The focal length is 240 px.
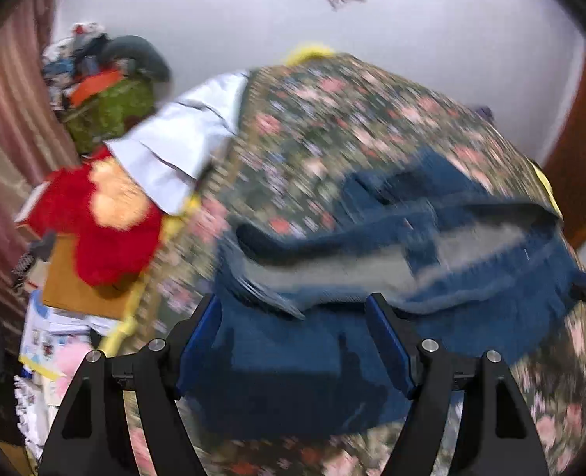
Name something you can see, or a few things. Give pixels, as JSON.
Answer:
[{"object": "blue denim jeans", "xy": [292, 358]}]

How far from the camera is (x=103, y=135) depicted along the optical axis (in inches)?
35.46

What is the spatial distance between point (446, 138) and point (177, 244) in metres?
0.494

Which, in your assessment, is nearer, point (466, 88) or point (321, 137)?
point (321, 137)

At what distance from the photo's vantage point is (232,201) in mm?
290

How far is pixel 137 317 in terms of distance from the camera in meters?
0.217

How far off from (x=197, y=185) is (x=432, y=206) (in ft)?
1.163

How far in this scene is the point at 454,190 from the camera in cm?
23.8

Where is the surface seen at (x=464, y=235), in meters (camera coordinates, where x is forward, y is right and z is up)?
(0.238, 0.210, 0.003)

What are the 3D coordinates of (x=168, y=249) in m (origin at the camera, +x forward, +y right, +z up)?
(0.256, -0.148, -0.014)

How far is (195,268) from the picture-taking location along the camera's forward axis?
24.3 cm

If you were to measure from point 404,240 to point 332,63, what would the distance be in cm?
52.6

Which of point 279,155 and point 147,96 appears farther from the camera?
point 147,96

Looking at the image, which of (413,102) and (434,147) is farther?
(413,102)

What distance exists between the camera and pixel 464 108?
18.31 inches

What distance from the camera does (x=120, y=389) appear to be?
0.187 feet

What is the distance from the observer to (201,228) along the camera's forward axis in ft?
0.882

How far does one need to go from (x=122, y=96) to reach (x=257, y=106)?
1.041 metres
